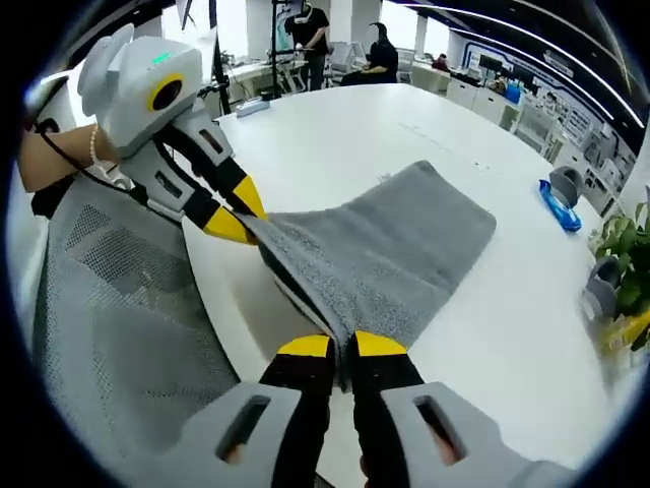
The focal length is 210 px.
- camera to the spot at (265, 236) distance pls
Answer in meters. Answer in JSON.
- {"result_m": 0.157}
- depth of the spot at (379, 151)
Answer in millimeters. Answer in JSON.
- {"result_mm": 410}
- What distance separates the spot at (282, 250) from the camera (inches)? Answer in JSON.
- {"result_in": 6.0}
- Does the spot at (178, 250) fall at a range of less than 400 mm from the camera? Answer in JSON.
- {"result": true}
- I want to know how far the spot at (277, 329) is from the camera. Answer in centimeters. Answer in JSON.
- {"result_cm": 20.0}
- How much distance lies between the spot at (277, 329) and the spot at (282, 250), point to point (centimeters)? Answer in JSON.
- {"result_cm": 10.1}
